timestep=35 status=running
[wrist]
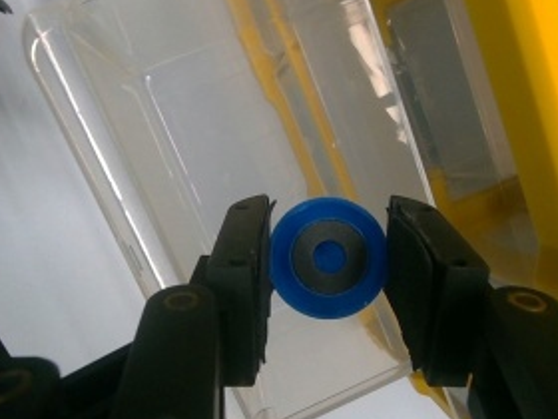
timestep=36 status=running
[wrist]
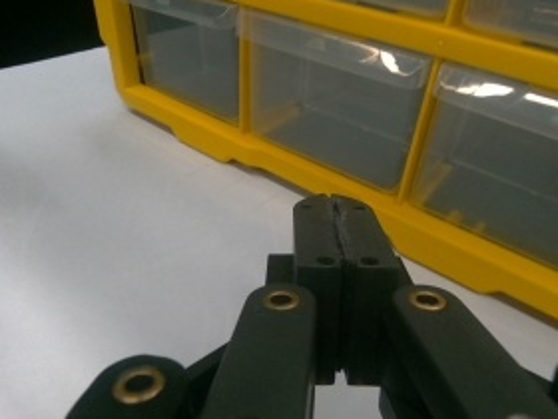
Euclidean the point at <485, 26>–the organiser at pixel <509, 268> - 4 in.
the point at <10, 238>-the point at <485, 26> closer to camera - The point at <485, 26>.
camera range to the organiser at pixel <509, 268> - 8 in.
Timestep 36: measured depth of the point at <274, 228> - 10 in.
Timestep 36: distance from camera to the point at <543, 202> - 8 in.
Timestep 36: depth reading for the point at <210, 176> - 12 in.
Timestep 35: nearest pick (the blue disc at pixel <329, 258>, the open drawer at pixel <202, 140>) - The blue disc.
